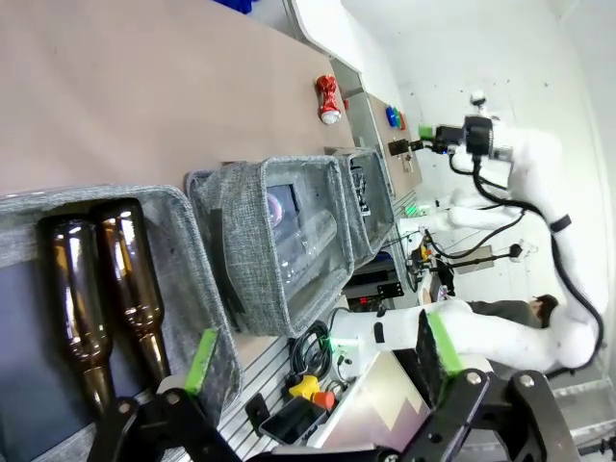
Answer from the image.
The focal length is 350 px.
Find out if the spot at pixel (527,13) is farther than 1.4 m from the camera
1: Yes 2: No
1: Yes
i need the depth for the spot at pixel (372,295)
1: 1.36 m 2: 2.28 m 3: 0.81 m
2: 2.28 m
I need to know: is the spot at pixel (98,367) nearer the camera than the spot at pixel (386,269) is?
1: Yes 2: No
1: Yes
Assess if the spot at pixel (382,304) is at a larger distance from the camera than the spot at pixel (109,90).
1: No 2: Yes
2: Yes
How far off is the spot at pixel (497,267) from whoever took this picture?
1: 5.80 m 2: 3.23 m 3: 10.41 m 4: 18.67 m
2: 3.23 m
